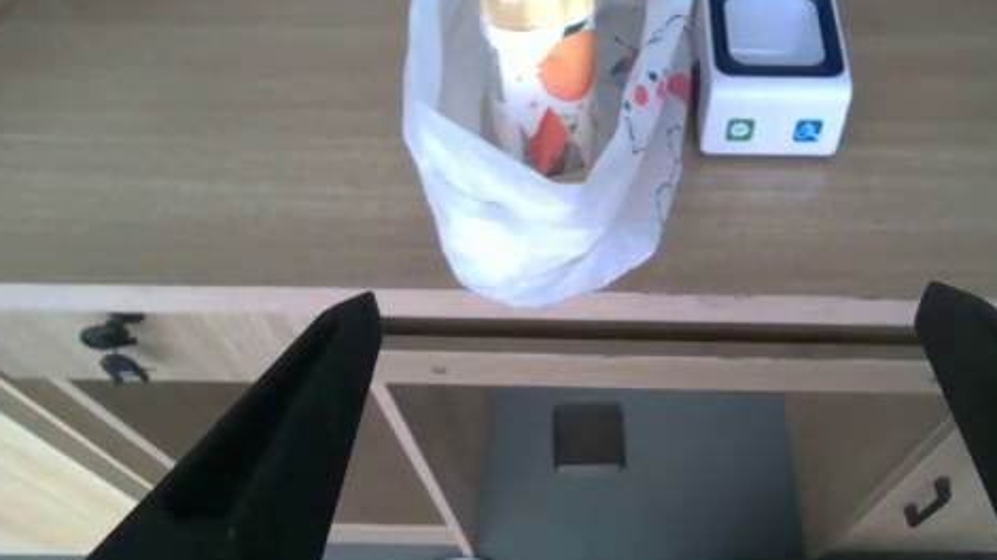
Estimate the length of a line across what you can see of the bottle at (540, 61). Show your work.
Real span ≈ 5.6 cm
Opposite edges: (492, 64), (594, 59)
Apparent span = √((594 − 492)² + (64 − 59)²) = 102 px
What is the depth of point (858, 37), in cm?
56.6
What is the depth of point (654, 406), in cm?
118.2
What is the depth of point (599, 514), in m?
1.080
